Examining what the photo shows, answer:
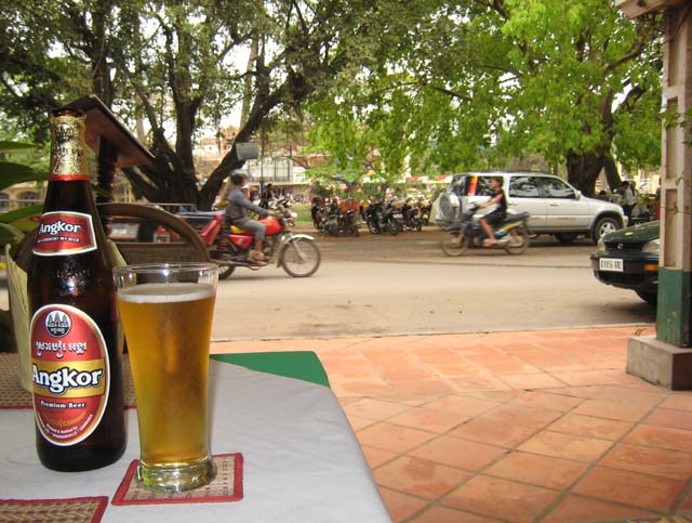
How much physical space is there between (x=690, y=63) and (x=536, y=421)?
80.1 inches

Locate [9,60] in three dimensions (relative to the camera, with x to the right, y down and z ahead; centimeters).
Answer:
(-618, -369, 1241)

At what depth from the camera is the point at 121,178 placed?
82.4 feet

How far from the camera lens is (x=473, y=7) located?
16703mm

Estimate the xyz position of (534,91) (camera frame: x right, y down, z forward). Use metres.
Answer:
(3.88, -3.49, 13.92)

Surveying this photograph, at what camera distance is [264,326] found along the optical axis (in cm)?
609

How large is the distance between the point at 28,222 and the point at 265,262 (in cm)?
746

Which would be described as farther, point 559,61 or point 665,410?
point 559,61

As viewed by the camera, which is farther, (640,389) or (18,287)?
(640,389)

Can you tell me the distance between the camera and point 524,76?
1478 centimetres

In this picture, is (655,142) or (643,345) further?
(655,142)

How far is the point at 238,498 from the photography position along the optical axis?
744 millimetres

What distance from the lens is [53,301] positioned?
0.87 m

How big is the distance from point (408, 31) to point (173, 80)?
495cm

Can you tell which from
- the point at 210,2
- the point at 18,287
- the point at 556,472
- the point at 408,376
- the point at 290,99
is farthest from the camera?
the point at 290,99

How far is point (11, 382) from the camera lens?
1240 mm

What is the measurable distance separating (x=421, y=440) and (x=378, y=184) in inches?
996

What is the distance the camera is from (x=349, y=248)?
15.1 metres

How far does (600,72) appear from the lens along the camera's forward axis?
46.0 ft

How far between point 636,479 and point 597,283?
636 cm

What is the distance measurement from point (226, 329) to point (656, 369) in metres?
3.50

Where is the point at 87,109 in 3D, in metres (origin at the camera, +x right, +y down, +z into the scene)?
(-0.68, -0.40, 1.78)

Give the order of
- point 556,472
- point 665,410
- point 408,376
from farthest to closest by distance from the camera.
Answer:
point 408,376
point 665,410
point 556,472
